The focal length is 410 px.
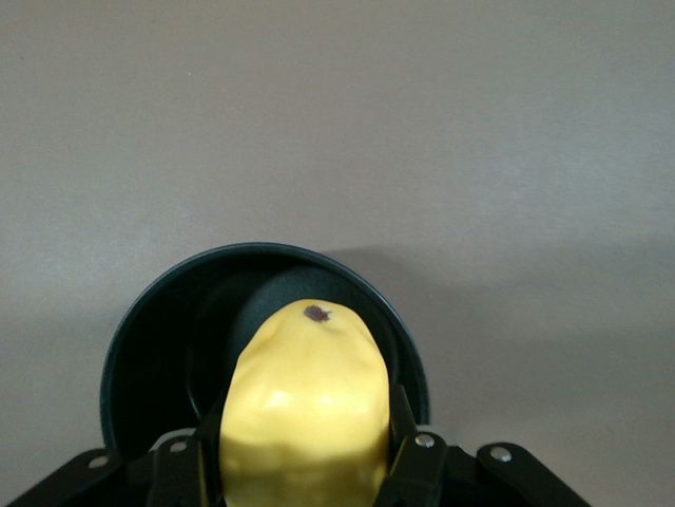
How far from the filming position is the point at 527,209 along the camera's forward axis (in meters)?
0.274

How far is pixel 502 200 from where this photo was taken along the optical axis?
0.275 metres

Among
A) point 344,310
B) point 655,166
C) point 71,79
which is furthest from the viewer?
point 71,79

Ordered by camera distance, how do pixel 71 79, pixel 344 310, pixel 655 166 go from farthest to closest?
pixel 71 79, pixel 655 166, pixel 344 310

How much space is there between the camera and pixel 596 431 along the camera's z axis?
0.271 m

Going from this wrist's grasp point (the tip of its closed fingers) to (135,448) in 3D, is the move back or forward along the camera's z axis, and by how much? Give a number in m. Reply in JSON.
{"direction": "forward", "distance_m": 0.033}

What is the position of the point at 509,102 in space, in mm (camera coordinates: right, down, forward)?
(115, -103, 274)

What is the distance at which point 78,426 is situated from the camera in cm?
29.8

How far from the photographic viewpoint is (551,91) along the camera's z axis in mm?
272

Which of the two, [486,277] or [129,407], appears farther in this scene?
[486,277]

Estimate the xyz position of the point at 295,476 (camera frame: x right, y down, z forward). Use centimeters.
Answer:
(-1.2, 5.8, 10.6)

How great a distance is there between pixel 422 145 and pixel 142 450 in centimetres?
24.4

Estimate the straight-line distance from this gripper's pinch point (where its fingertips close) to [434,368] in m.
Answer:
0.138

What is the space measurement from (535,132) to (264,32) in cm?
20.0

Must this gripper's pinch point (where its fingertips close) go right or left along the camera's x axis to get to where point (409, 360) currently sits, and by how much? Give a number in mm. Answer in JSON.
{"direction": "right", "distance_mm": 49}

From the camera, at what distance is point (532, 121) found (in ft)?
0.897

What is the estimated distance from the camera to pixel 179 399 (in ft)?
0.799

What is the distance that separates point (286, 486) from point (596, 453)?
25.8 cm

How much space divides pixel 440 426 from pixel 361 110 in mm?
223

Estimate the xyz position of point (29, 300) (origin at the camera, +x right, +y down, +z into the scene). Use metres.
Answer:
(-0.232, 0.034, 0.301)

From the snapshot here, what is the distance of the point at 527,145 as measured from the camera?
0.898 ft

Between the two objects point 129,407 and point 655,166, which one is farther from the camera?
point 655,166

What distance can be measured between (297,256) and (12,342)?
250 mm

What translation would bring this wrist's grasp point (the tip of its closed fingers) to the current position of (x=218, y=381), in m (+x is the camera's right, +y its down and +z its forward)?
(-0.066, 0.021, 0.095)

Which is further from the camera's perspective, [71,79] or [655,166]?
[71,79]

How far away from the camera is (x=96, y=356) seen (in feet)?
0.974

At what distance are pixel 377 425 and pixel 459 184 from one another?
0.202m
